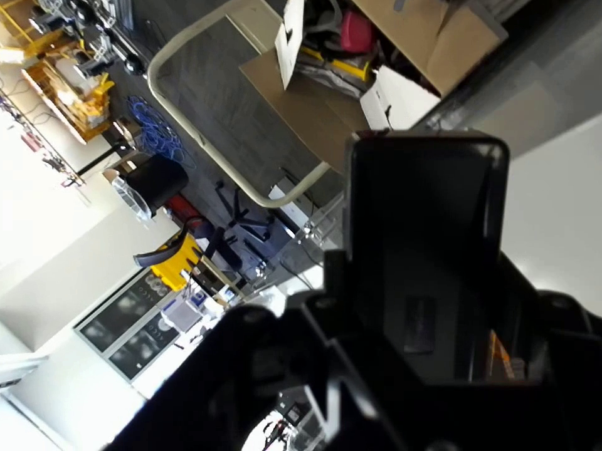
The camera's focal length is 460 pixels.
Question: How much distance separates the camera from the surface at column 16, row 22? A rough figure will do.
Answer: Approximately 388 cm

Question: Estimate the camera's range to the surface at column 62, row 61. A rough figure will do.
Answer: Approximately 410 cm

Question: Estimate the camera's range to the surface at column 74, row 180. A rough figure will do.
Answer: Approximately 506 cm

Question: The surface at column 53, row 346 or the surface at column 39, row 71, farther from camera?
Answer: The surface at column 53, row 346

Question: How distant is the surface at column 16, row 22 from the surface at column 74, row 180? A rough figure will do.
Answer: Approximately 167 cm

Question: What depth would a depth sensor at the camera report for the surface at column 327, row 94? A rough figure will do.
Answer: Approximately 140 cm

Question: please estimate depth for the surface at column 384, row 88
A rough figure will do.
Answer: Approximately 118 cm

